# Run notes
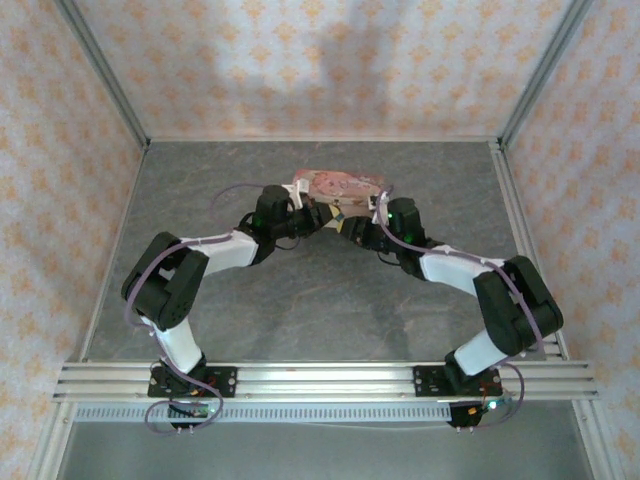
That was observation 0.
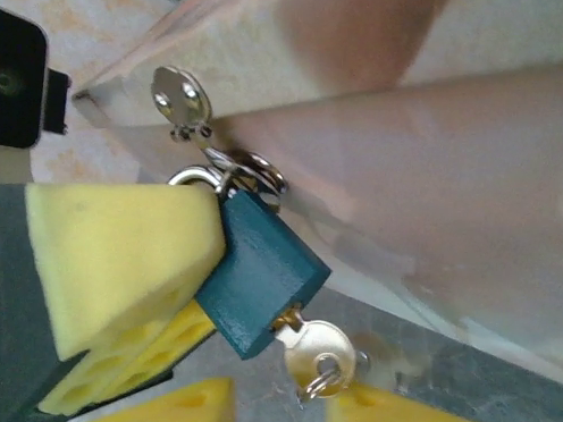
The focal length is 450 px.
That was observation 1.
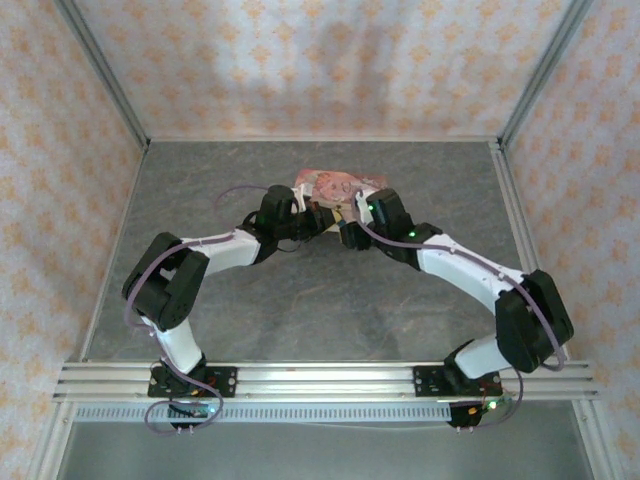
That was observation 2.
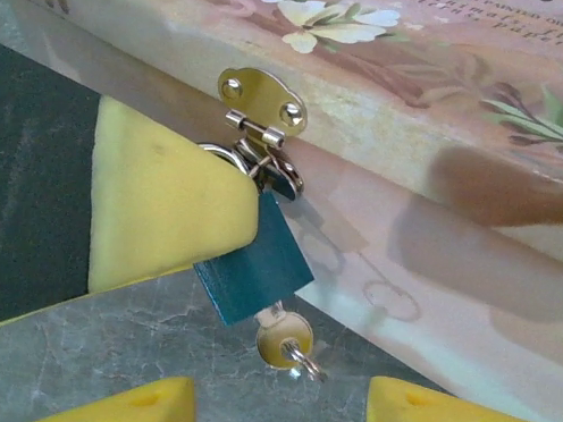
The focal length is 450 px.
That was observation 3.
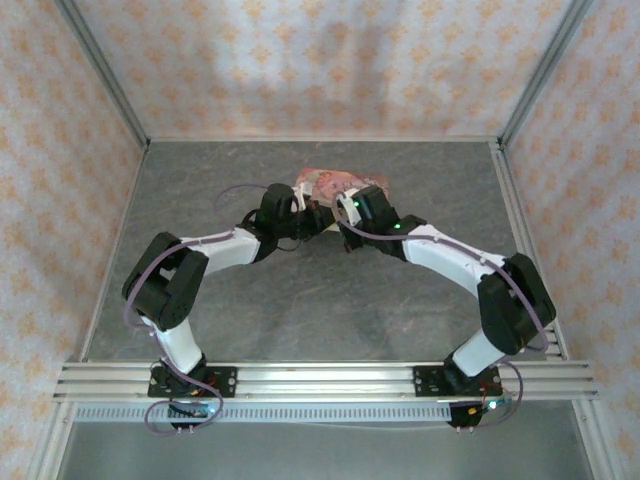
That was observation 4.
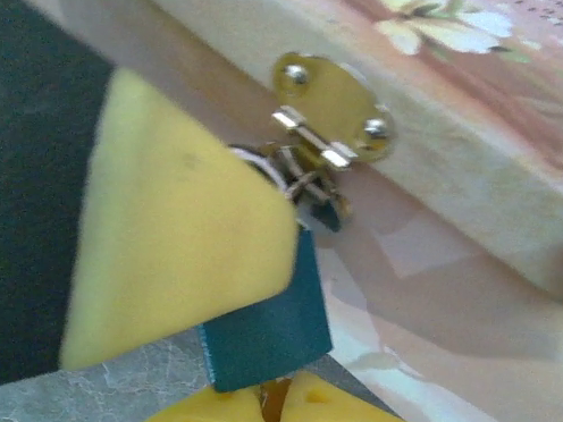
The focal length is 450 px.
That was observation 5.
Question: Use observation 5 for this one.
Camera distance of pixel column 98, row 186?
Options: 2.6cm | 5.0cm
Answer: 5.0cm

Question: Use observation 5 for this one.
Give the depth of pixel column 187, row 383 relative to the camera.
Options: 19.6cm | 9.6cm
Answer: 19.6cm

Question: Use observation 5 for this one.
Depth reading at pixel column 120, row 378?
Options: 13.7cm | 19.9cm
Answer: 19.9cm

